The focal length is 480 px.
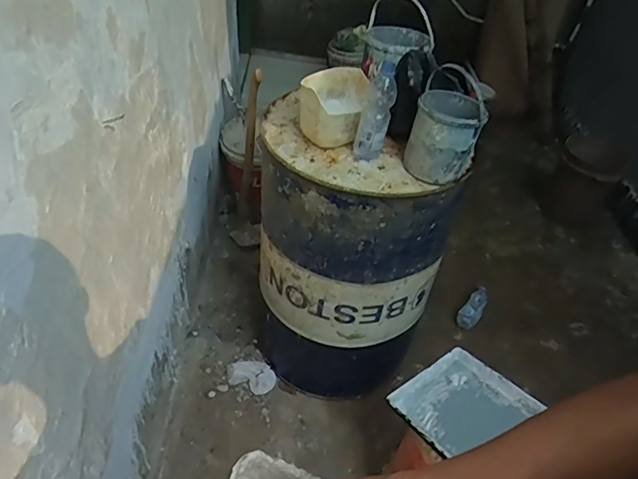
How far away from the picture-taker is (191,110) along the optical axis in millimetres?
1769

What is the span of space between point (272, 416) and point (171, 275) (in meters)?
0.61

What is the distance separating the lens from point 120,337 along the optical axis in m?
1.08

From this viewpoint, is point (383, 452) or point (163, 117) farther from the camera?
point (383, 452)

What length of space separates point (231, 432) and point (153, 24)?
1274mm

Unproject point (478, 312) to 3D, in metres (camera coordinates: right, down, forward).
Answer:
(0.680, 0.312, 2.061)

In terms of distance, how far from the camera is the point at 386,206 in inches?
44.79

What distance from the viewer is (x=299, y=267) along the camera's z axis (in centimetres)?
136.3

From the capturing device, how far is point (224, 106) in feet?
8.03

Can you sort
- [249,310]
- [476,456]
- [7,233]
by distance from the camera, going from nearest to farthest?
1. [476,456]
2. [7,233]
3. [249,310]

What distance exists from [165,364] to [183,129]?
2.573ft

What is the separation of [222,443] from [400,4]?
1441mm

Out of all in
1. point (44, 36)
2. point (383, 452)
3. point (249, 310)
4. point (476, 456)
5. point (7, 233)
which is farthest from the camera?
point (249, 310)

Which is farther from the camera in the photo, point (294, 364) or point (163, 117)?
point (294, 364)

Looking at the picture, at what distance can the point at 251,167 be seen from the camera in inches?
90.81

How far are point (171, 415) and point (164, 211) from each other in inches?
26.13

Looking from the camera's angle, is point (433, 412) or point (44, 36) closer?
point (44, 36)

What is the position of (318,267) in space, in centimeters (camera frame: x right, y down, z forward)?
(-0.1, 7.7, 131.8)

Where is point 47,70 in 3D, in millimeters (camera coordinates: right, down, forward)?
(-401, -250, 714)

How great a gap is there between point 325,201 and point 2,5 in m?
0.73

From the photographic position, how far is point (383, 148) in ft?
4.06

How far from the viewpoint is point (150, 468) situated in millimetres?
1372

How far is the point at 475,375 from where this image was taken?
51.02 inches
